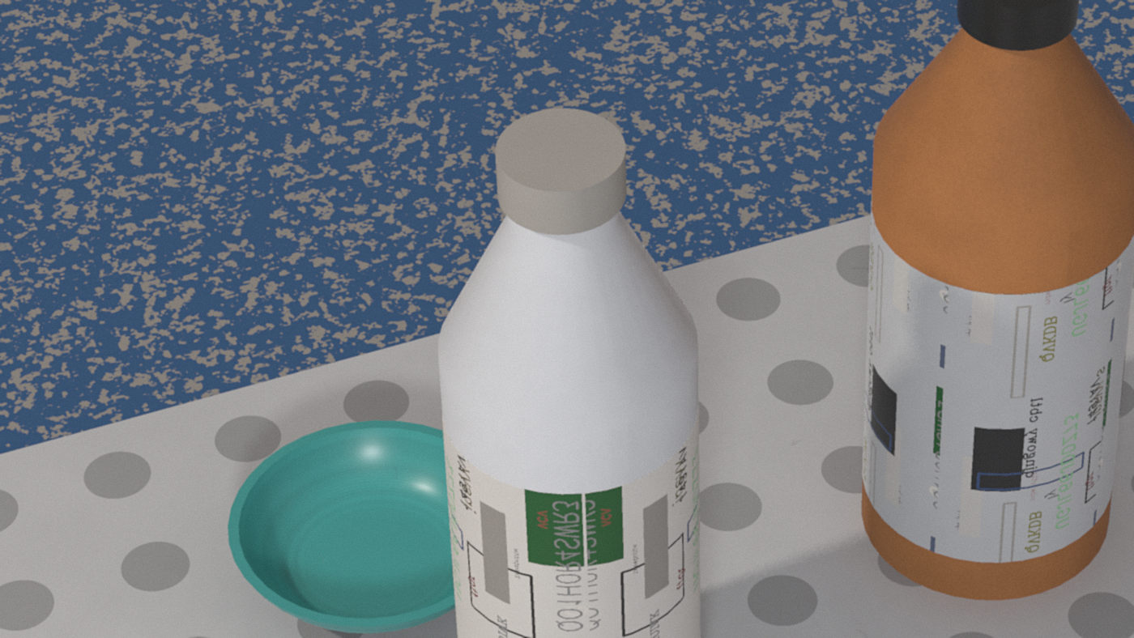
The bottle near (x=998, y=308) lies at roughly 96.4 cm from the camera.
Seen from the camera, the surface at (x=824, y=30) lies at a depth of 262.3 cm.
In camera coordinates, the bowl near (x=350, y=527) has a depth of 105.9 cm.
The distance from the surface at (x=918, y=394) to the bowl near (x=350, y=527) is 17.0 cm.
